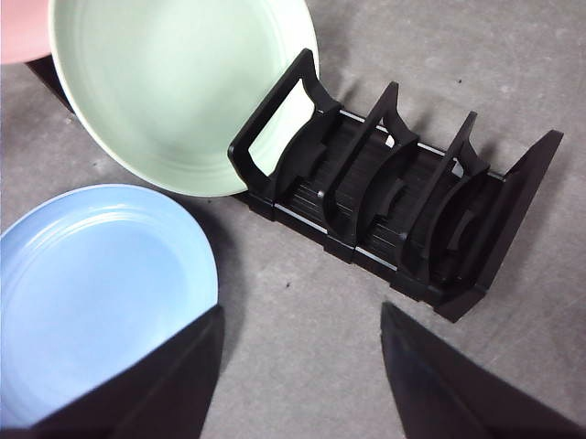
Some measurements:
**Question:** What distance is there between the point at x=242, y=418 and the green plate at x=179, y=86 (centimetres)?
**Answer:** The point at x=242, y=418 and the green plate at x=179, y=86 sit about 23.8 centimetres from each other.

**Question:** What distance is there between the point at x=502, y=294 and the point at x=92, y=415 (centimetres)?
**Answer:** The point at x=502, y=294 and the point at x=92, y=415 sit about 28.8 centimetres from each other.

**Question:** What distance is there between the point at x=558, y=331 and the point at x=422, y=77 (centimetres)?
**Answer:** The point at x=558, y=331 and the point at x=422, y=77 sit about 23.8 centimetres from each other.

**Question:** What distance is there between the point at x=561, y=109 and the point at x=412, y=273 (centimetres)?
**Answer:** The point at x=561, y=109 and the point at x=412, y=273 sit about 20.8 centimetres from each other.

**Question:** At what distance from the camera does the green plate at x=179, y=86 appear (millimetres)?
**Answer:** The range from the camera to the green plate at x=179, y=86 is 303 millimetres.

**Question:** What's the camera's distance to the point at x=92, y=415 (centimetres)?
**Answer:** From the viewpoint of this photo, the point at x=92, y=415 is 7.0 centimetres away.

